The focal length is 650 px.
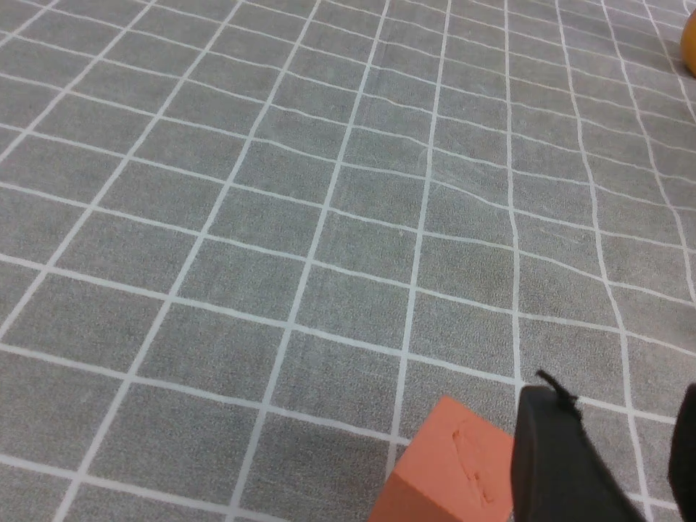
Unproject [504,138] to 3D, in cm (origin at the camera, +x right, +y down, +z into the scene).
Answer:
(9.7, -7.6, 40.4)

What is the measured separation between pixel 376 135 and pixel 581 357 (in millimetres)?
170

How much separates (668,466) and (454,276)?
19.3 cm

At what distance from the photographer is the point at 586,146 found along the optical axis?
418 millimetres

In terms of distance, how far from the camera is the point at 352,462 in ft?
0.734

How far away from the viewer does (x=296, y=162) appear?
34.1cm

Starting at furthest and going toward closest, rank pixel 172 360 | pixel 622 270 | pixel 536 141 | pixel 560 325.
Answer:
pixel 536 141
pixel 622 270
pixel 560 325
pixel 172 360

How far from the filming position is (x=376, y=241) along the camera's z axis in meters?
0.309

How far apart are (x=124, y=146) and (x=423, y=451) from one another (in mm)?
214

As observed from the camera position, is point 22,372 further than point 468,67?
No

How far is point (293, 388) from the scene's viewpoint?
9.48 inches

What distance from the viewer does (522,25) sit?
542 mm

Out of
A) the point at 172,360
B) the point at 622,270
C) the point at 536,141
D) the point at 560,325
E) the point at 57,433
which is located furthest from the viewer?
the point at 536,141

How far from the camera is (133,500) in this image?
0.200 metres

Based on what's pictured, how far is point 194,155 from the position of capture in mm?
327

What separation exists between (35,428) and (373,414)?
0.367ft

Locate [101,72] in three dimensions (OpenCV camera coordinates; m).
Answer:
(-0.133, -0.102, 0.361)

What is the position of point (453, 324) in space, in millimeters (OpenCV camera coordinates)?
(45, 27, 280)

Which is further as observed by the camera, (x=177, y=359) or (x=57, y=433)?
(x=177, y=359)

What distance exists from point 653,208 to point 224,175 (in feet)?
0.813

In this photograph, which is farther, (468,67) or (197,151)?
(468,67)

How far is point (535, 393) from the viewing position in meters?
0.109

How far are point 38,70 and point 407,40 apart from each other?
24.6 cm
